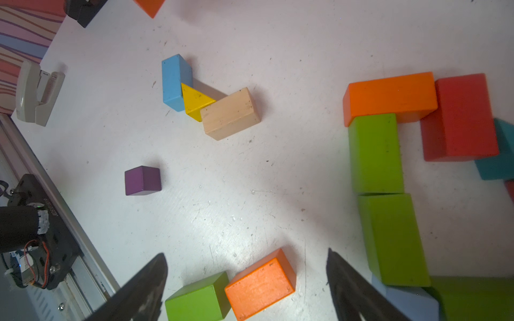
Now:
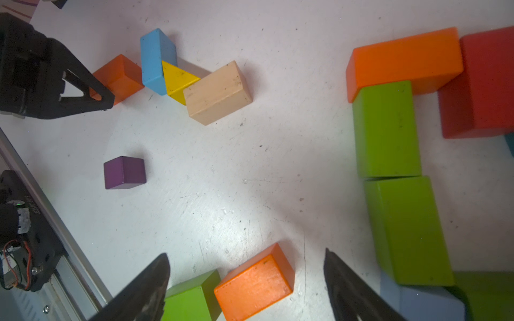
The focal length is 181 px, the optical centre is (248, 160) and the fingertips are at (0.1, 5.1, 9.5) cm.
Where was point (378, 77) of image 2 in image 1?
[369, 109]
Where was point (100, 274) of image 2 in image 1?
[115, 274]
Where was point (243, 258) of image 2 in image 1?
[249, 261]
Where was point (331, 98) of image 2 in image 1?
[330, 122]
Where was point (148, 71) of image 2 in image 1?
[168, 91]
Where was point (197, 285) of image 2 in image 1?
[209, 284]
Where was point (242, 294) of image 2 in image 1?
[250, 293]
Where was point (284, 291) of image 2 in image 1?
[287, 290]
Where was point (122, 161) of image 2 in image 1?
[142, 170]
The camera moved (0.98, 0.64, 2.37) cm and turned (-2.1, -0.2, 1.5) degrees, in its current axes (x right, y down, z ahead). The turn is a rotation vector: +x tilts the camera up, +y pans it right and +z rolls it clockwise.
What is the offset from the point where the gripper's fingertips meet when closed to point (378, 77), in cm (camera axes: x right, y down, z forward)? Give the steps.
Match in image 1: (369, 109)
Lens distortion: small
Corrected for the turn = (369, 109) rotated by (2.1, 0.2, -1.5) degrees = (370, 98)
Disparity in y = 98 - 77 = 21 px
Pixels from centre = 98 - 160 = -62 px
Depth = (focal length * move down - pixels from centre * move ahead) / disparity = (181 * 0.64 - (-62) * 2.37) / 21 = (115.84 - (-146.94)) / 21 = 262.78 / 21 = 12.5 cm
Right of the camera: about 9.0 cm
Down from the camera: about -5.3 cm
From the fingertips = (right, down, depth) - fingertips = (9.0, -5.3, 12.5) - (0.1, 5.1, 9.5) = (8.9, -10.4, 3.0) cm
Between the fingers? no
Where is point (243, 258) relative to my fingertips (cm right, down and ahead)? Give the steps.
Match in image 1: (249, 261)
Lens distortion: small
Corrected for the turn = (249, 261) rotated by (2.1, 0.2, -1.5) degrees = (252, 252)
Disparity in x = 252 - 243 = 9 px, too small to triangulate
Depth by eye: about 17.7 cm
Right of the camera: about -0.5 cm
Down from the camera: about 9.0 cm
From the fingertips = (right, down, depth) - fingertips = (-0.5, 9.0, 17.7) - (0.1, 5.1, 9.5) = (-0.6, 3.9, 8.2) cm
Between the fingers? no
